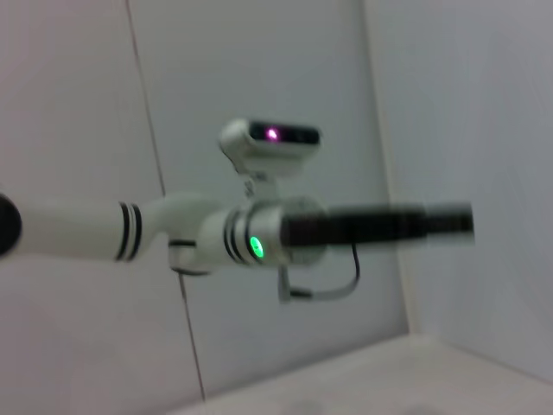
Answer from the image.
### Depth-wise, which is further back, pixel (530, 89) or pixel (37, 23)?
Pixel (37, 23)

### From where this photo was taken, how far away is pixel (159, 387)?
~87.4 centimeters

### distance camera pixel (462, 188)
~76.3 centimeters

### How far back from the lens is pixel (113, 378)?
~85.2 centimeters

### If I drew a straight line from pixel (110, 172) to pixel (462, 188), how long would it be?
~53.5 centimeters

